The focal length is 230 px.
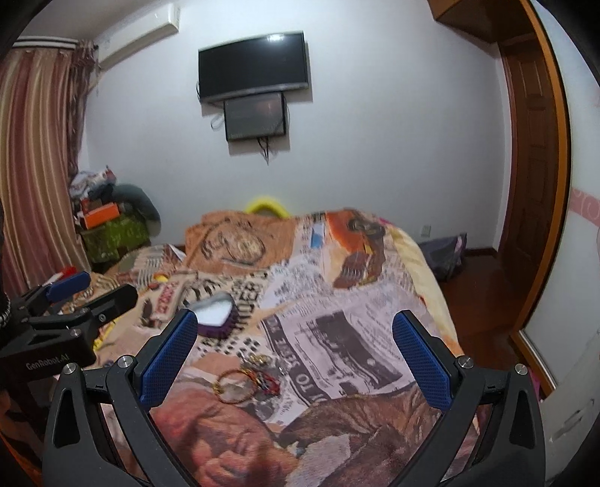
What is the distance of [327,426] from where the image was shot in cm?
17.5

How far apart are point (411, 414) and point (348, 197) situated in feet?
4.856

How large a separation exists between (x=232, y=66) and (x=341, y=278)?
1.473 metres

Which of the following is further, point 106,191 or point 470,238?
point 470,238

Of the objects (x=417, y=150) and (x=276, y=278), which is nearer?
(x=276, y=278)

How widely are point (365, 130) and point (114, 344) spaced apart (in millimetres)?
1634

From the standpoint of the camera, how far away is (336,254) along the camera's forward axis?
0.659 meters

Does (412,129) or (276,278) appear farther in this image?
(412,129)

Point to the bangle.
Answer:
(234, 386)

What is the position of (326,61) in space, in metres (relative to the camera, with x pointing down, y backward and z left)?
(-1.226, -1.145, -0.223)

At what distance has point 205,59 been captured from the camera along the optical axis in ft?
3.595

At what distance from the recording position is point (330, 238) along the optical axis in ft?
2.726

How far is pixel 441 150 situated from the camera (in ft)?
4.342

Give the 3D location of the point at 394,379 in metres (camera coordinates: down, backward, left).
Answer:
(0.168, -0.239, -0.130)

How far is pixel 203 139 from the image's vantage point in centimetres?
141.5

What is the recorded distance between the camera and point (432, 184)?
4.738 feet

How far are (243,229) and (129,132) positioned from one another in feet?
5.109

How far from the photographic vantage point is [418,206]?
1.524 metres
